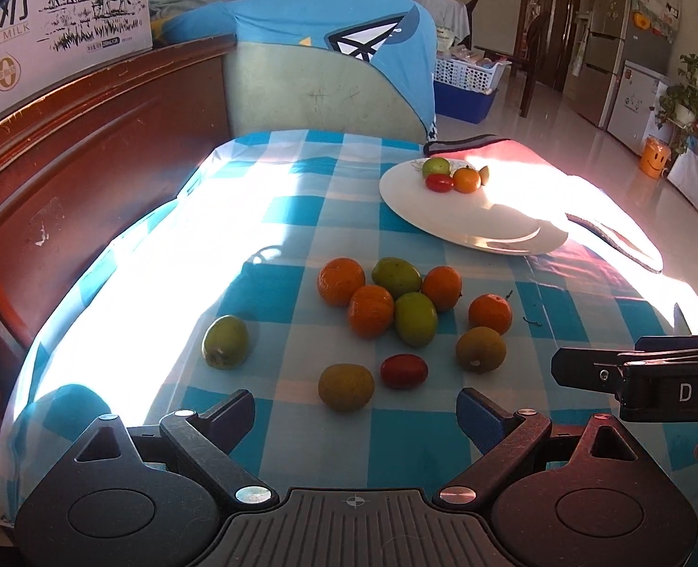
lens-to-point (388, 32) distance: 0.39 m
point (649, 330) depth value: 0.23 m
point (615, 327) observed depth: 0.23 m
